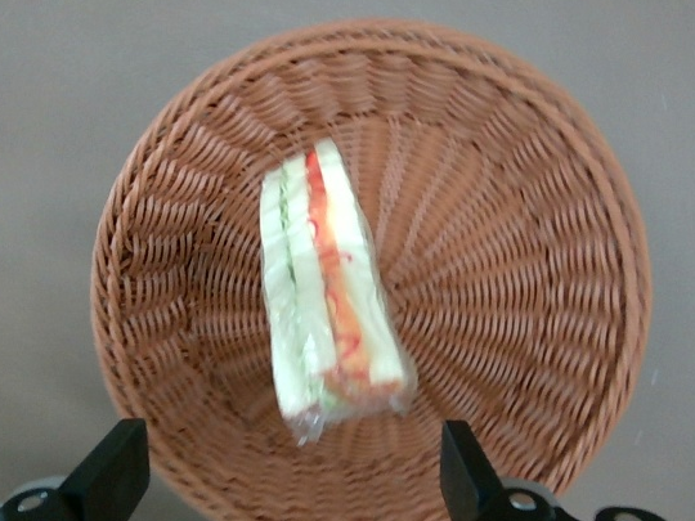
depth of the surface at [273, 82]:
0.254 meters
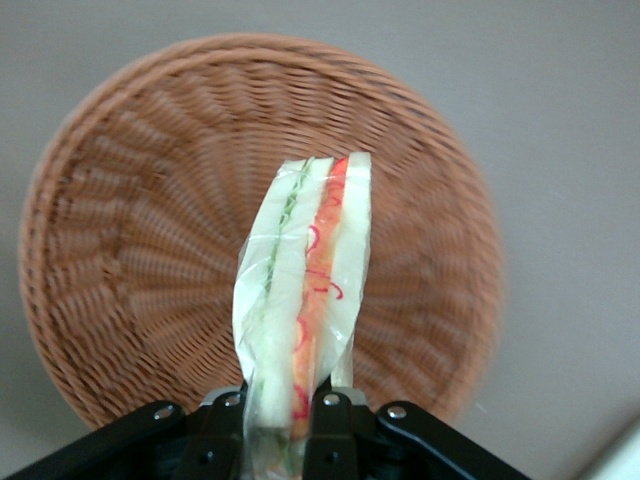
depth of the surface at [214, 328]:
0.284 meters
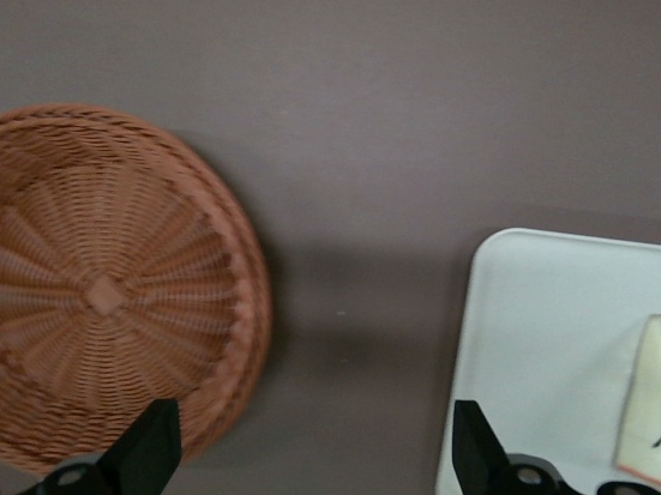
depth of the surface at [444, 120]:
0.370 meters
